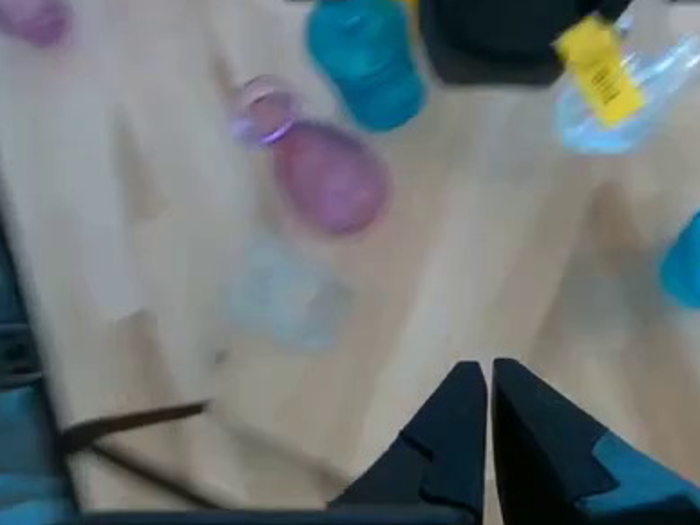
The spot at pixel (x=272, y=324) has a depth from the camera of 0.428 m.
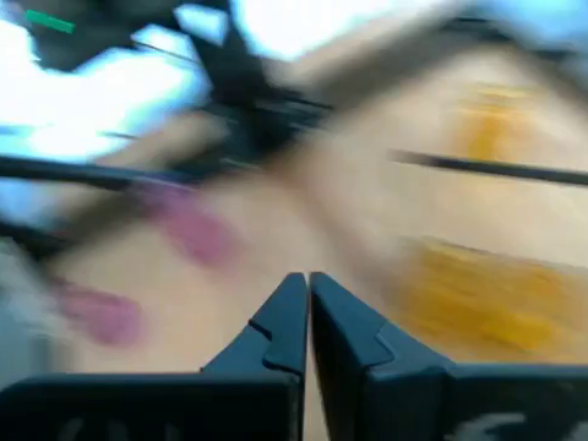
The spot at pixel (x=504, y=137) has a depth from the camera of 0.444 m.
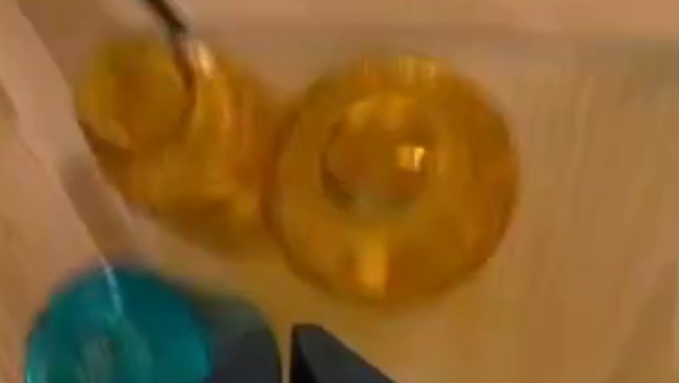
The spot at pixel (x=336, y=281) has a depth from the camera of 0.211 m.
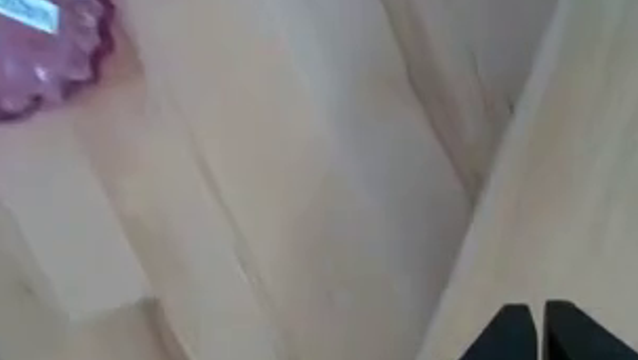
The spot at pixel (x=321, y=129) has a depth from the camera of 0.219 m.
